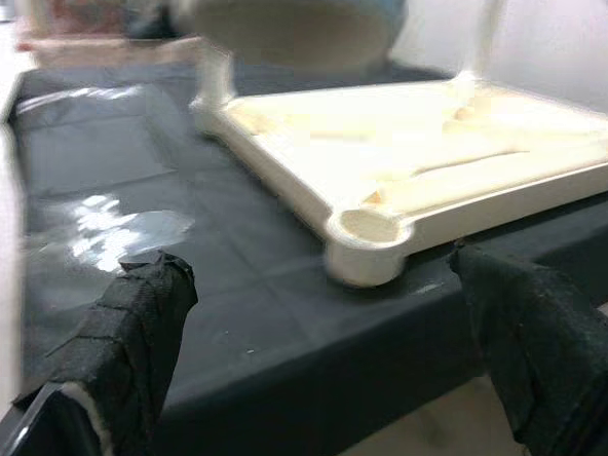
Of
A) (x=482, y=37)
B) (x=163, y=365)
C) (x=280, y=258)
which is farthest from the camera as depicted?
(x=482, y=37)

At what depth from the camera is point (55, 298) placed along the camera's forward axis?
0.23 metres

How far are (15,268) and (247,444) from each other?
0.576ft

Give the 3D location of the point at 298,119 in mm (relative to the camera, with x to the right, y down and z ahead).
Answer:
(-7, -129, 496)

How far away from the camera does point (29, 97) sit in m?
0.50

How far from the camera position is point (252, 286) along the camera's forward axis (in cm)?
25.8

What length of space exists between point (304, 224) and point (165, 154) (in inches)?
6.76

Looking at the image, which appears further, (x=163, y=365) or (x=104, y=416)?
(x=163, y=365)

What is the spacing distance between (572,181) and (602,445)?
0.37 meters

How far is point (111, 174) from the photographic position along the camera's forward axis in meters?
0.36

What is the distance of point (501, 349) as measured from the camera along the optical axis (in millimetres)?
81

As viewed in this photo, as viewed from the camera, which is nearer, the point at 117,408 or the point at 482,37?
the point at 117,408

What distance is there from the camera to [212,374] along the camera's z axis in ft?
0.67

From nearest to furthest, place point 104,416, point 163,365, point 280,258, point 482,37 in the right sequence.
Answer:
point 104,416
point 163,365
point 280,258
point 482,37

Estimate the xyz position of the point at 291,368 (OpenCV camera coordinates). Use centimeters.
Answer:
(-0.7, 7.2, 21.4)

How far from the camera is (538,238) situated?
0.32 metres

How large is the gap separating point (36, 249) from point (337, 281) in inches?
7.76

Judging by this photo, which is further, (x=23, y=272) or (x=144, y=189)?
(x=144, y=189)

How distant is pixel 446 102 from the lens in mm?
572

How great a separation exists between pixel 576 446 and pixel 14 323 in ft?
0.82

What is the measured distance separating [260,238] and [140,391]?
0.23 m

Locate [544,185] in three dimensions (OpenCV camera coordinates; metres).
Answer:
(0.201, -0.036, 0.348)

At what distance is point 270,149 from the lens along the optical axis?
1.245 feet
